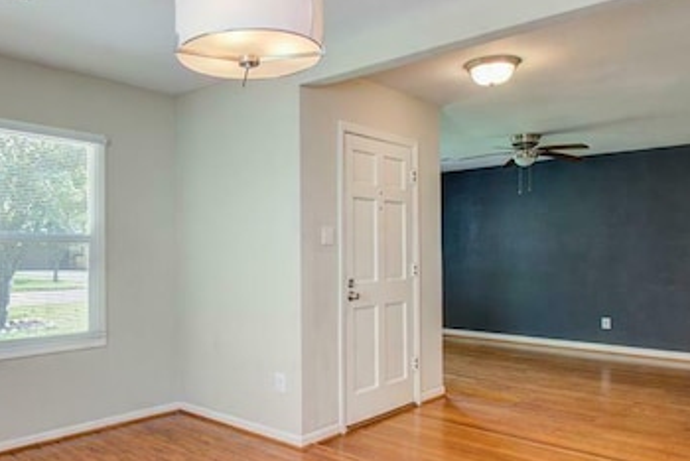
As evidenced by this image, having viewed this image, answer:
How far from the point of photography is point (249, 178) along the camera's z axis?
156 inches

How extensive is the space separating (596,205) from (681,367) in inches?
78.2

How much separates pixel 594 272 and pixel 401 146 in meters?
4.10

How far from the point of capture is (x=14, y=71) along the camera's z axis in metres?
3.37

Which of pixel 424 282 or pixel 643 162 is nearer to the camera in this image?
pixel 424 282

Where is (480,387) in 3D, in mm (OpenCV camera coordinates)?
(1169, 1433, 5620)

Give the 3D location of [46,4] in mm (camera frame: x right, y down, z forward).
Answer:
(-1484, -1126, 2678)

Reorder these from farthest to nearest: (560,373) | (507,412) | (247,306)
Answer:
(560,373) > (507,412) > (247,306)

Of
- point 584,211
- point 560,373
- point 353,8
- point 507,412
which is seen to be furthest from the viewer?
point 584,211

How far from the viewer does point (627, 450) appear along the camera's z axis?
403 centimetres

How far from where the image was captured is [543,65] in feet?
13.5

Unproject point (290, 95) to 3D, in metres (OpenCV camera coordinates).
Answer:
(-0.37, -0.87, 3.75)

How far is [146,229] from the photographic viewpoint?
4181 mm

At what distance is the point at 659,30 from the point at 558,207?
14.9 feet

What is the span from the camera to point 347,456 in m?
3.57

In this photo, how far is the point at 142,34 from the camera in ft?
10.3

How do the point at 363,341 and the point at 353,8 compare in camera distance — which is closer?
the point at 353,8

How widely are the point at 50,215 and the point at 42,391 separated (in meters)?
1.15

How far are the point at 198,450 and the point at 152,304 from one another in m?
1.21

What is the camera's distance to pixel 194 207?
4285 millimetres

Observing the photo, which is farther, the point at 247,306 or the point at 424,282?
the point at 424,282

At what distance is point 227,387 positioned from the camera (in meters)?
4.06

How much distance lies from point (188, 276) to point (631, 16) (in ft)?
10.4
